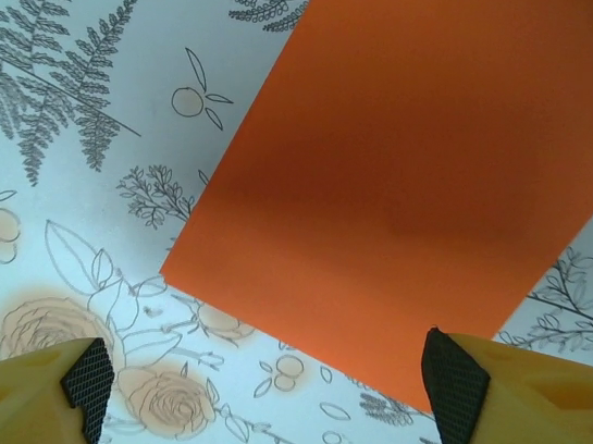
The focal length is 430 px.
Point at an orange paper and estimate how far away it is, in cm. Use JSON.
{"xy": [417, 160], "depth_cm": 11.6}
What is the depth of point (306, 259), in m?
0.12
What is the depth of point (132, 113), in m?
0.12
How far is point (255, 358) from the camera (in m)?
0.14
